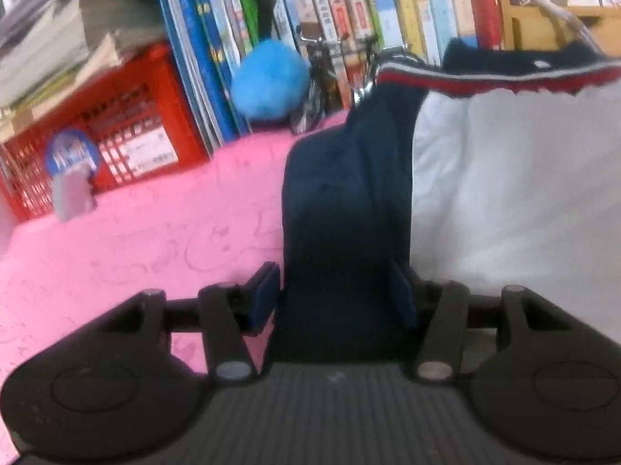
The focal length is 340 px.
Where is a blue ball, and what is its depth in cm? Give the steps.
Position in the image: (271, 81)
Edge pixels: (243, 116), (296, 52)
Size in the image = √((296 − 243)² + (116 − 52)²) = 83 px
Physical size ≈ 7.6 cm
Depth = focal length × physical size ÷ size in the image = 340 × 7.6 ÷ 83 = 31.1 cm
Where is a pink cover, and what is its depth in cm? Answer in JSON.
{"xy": [199, 227], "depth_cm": 24.7}
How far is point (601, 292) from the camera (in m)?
0.107
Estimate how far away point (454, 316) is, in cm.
8.0
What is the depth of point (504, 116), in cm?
19.2
